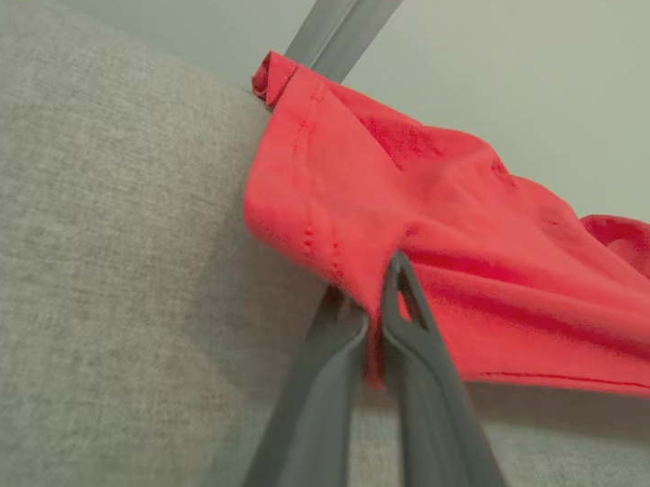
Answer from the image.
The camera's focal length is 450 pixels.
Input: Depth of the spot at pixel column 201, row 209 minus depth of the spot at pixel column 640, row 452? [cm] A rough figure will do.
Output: -5cm
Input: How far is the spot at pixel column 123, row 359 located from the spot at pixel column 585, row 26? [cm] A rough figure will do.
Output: 59cm
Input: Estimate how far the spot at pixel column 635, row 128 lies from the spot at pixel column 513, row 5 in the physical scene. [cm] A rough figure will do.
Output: 29cm
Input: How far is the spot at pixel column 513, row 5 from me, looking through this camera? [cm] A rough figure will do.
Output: 47cm
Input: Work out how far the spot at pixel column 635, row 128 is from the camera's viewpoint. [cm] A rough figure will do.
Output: 60cm
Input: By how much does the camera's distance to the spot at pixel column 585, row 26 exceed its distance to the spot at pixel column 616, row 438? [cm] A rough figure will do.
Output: 30cm
